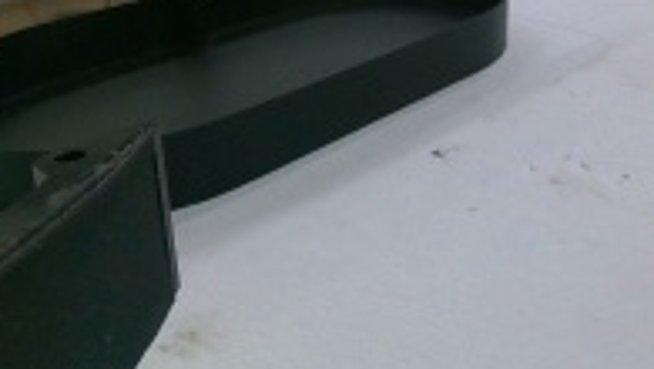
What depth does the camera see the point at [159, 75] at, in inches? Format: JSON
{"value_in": 15.2}
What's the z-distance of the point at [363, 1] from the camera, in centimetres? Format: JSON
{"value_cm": 46.9}
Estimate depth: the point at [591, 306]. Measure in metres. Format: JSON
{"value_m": 0.210}
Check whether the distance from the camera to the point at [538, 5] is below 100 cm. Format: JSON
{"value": true}
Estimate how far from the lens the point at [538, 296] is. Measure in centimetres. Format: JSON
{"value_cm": 21.6}
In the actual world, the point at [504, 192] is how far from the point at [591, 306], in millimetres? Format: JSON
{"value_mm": 68}
